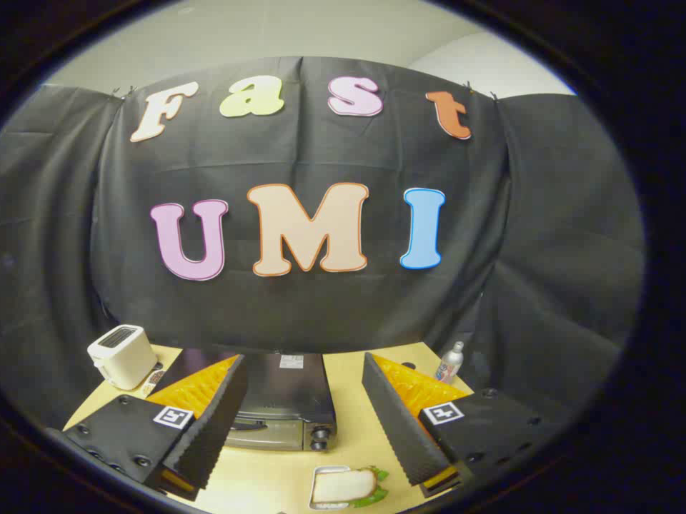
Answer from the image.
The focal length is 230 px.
Tell me how far into the scene the surface at (251,411) sits, measured from the camera. Report lengths in cm. 27.0 cm.
What's the depth of the surface at (349,421) in this frame in cm? 43.7 cm.
How far away does the surface at (118,340) sit from the point where this was shot in cm? 38.7 cm.
Is the surface at (285,198) at less than 130 cm from the camera? Yes.
Let me know the depth of the surface at (200,265). Report lengths in cm. 65.7 cm.
depth of the surface at (110,245)
Report lengths in cm. 55.8 cm.
What's the camera's distance to the surface at (204,233) in cm? 64.0 cm.
